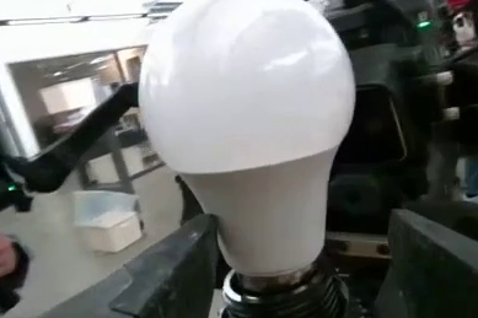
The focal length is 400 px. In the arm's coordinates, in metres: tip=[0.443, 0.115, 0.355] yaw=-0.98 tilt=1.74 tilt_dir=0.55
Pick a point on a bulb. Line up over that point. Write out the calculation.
Bulb: at (247, 84)
Where the gripper would land: (310, 247)
Offset right in the image ≈ -0.007 m
Offset up in the image ≈ -0.014 m (measured parallel to the ground, though from here the point appears above the landing spot)
Image right, in the arm's axes = (cos(yaw), sin(yaw)) = (cos(-0.98), sin(-0.98)) = (0.557, -0.830)
Image up, in the arm's axes = (-sin(yaw), cos(yaw)) = (0.830, 0.557)
Move = offset right × image right + offset up × image up = -0.007 × (0.557, -0.830) + (-0.014) × (0.830, 0.557) = (-0.016, -0.002) m
Goal = tip + move = (0.443, 0.115) + (-0.016, -0.002) = (0.427, 0.113) m
Distance to move = √((-0.016)² + (-0.002)²) = 0.016 m
Lined up before the move (within 0.02 m)? 0.016 < 0.02, so yes
